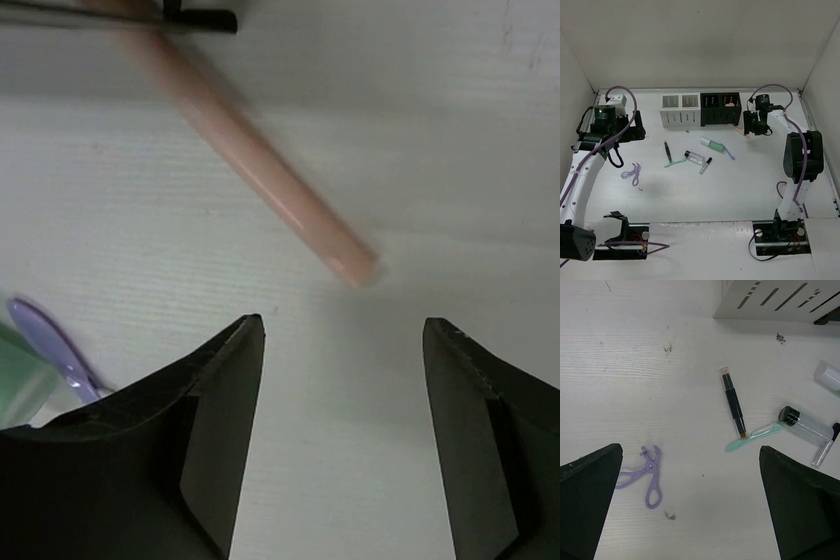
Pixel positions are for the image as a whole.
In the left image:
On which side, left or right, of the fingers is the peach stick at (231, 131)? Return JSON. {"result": "left"}
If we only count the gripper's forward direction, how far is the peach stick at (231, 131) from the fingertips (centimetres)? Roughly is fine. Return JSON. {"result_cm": 6}
